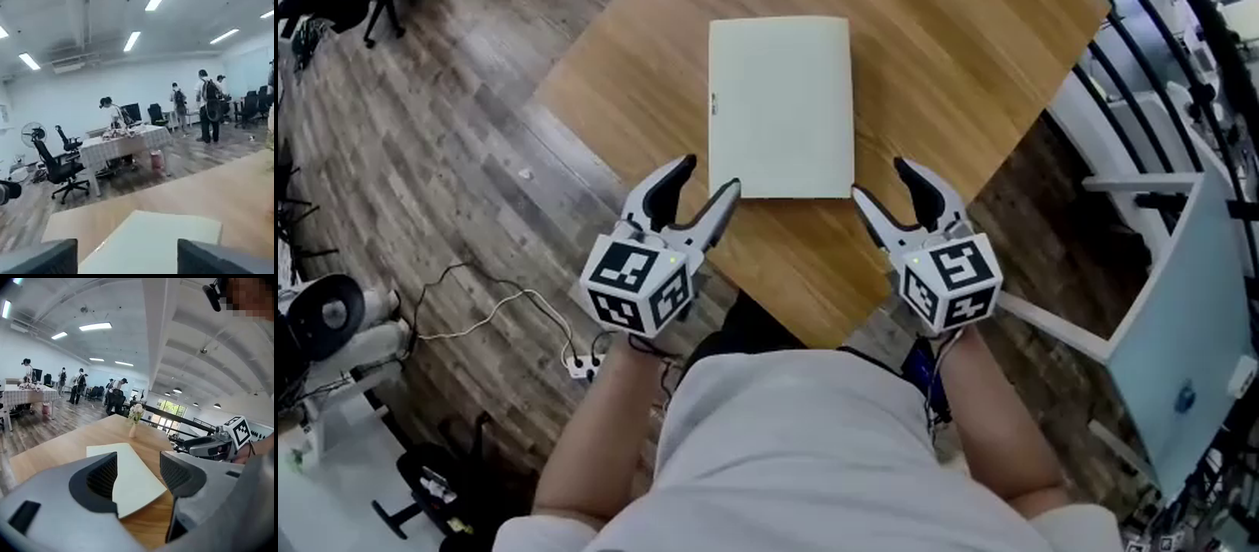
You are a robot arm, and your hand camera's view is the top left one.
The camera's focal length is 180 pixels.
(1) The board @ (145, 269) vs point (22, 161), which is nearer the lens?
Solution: The board @ (145, 269).
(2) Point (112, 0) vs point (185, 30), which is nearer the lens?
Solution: Point (112, 0).
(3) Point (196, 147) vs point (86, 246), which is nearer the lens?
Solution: Point (86, 246).
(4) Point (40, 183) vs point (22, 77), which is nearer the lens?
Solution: Point (40, 183).
